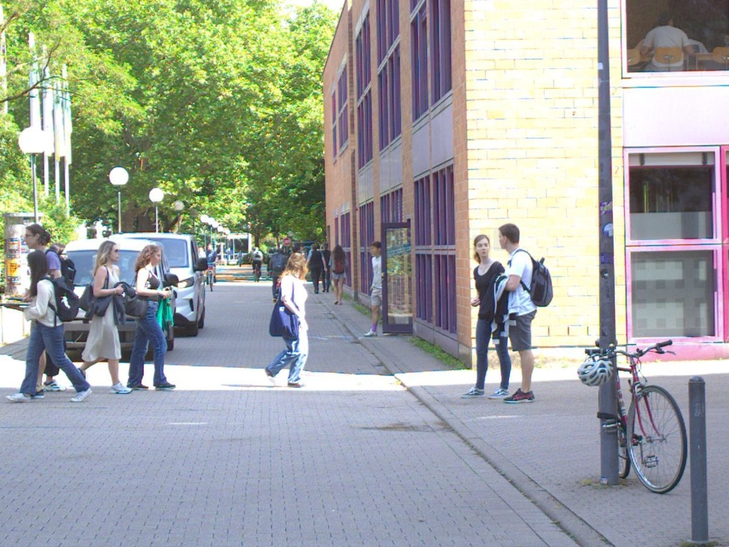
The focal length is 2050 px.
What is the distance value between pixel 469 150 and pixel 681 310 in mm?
3799

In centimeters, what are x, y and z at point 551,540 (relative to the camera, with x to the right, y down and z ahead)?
(102, 145, 1122)

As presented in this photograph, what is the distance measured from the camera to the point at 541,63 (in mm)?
26275

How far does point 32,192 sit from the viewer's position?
199 feet

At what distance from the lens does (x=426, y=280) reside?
125 ft

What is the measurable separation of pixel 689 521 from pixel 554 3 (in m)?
15.5

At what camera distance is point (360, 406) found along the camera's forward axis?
834 inches

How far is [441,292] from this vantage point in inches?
1373

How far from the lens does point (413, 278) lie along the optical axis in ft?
140

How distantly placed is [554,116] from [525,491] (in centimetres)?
1325

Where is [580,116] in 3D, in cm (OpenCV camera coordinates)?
(276, -199, 2630)

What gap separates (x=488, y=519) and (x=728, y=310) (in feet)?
49.4

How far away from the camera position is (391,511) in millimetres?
12463

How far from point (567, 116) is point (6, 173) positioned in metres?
38.2

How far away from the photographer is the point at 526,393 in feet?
71.2

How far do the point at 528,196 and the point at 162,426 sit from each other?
887cm

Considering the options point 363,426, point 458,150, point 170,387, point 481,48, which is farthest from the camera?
point 458,150

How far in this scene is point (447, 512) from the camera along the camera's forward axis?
12.5m

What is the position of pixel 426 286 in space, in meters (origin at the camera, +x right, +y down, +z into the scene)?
(1.14, 0.24, 38.06)

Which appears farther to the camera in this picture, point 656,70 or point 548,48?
point 656,70

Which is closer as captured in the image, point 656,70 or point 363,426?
point 363,426

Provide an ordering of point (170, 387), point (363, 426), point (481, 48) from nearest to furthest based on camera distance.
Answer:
point (363, 426), point (170, 387), point (481, 48)

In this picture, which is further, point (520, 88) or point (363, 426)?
point (520, 88)
